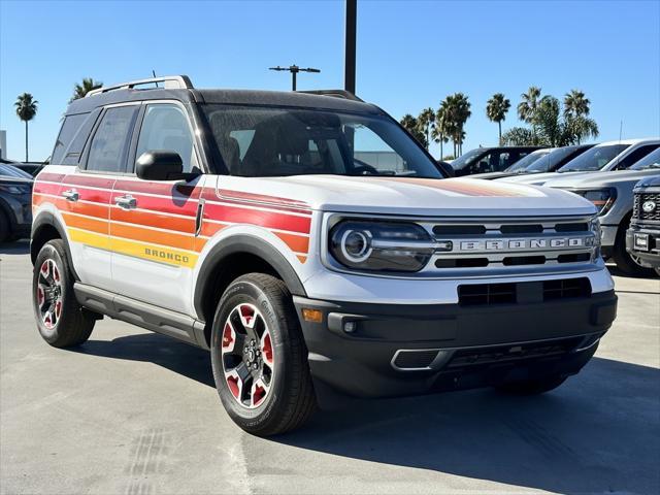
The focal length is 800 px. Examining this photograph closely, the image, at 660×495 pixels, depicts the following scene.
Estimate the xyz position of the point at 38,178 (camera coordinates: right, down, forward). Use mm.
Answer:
(-2308, -543, 6336)

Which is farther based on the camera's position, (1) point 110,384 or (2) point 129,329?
(2) point 129,329

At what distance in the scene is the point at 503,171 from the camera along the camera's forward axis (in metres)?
15.8

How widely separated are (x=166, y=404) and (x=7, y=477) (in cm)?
120

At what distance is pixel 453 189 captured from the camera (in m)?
4.08

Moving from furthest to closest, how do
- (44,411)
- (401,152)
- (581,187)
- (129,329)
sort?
(581,187) > (129,329) > (401,152) > (44,411)

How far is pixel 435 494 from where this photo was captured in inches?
132

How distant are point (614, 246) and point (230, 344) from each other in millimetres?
7199

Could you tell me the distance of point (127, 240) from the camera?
16.5ft

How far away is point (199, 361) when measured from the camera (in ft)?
18.8

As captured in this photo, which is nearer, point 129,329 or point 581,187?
point 129,329

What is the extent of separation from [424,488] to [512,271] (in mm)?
1067

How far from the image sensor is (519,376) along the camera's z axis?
3963 millimetres

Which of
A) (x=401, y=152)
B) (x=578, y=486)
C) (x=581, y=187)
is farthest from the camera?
(x=581, y=187)

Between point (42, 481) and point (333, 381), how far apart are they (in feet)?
4.42

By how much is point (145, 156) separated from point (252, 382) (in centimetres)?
140

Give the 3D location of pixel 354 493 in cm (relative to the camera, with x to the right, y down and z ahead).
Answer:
(10, 104, 337)

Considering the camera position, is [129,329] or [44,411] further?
[129,329]

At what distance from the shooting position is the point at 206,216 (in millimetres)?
4289

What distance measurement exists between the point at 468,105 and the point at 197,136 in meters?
77.7

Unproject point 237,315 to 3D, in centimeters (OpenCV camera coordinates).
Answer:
(-48, 35, 412)

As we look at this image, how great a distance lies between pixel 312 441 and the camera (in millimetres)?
4004

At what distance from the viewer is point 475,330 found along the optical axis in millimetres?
3547
